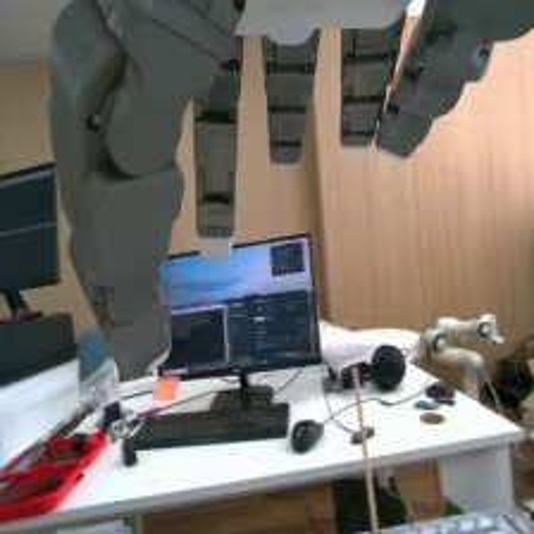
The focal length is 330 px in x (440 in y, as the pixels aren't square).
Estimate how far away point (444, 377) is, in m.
2.693
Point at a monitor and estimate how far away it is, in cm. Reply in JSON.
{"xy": [29, 208], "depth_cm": 113.4}
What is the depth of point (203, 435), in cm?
86.7
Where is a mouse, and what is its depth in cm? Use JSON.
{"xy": [306, 435], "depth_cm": 76.1}
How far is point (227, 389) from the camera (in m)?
1.167
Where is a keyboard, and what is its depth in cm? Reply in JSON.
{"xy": [270, 420], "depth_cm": 88.7}
